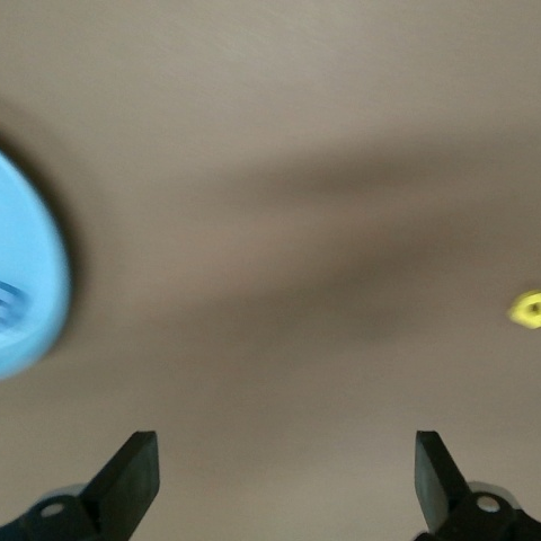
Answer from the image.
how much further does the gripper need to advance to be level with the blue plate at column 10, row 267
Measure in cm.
Something like 13.8 cm.

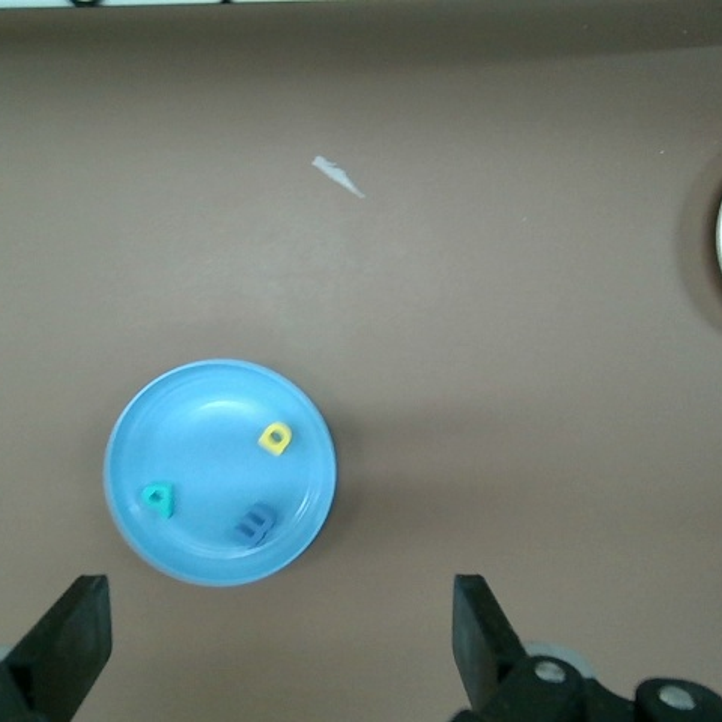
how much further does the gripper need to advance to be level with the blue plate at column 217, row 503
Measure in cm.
Something like 35.3 cm.

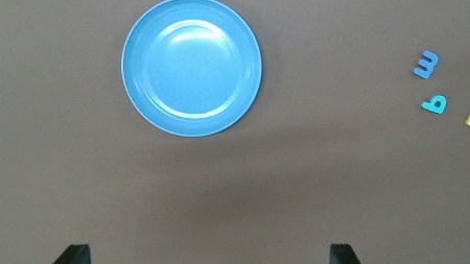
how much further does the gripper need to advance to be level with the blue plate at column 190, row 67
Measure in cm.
Something like 43.1 cm.

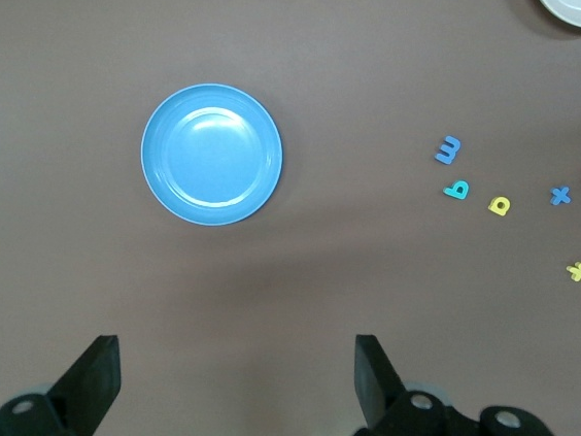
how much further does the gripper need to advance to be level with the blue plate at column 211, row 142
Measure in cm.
Something like 41.7 cm.

